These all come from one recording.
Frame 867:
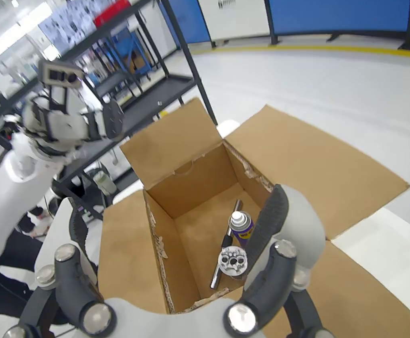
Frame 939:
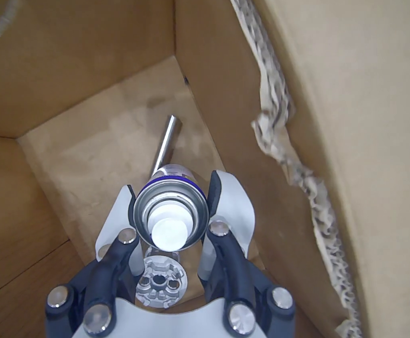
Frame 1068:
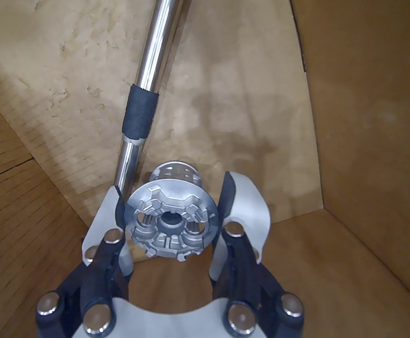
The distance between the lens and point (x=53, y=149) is six inches.
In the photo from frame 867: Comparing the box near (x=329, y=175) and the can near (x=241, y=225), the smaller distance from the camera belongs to the box.
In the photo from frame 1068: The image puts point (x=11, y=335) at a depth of three inches.
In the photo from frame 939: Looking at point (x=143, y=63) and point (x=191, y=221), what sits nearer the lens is point (x=191, y=221).
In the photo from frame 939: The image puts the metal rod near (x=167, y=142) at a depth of nine inches.
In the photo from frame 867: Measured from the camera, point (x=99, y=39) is twenty-five inches away.
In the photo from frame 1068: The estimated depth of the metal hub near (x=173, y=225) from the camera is five inches.
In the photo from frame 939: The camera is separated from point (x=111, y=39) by six inches.
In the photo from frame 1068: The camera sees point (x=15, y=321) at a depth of four inches.
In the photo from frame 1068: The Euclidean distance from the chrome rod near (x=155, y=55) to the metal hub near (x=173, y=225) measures four inches.
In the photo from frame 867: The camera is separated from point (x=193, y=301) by fourteen inches.
